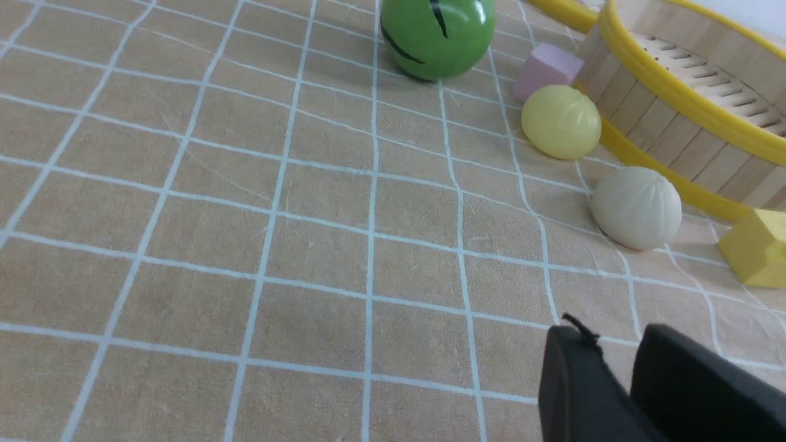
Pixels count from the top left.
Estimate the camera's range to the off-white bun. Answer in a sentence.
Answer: That's 32.6 cm.
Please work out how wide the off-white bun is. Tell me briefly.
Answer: Around 5.4 cm, I'd say.
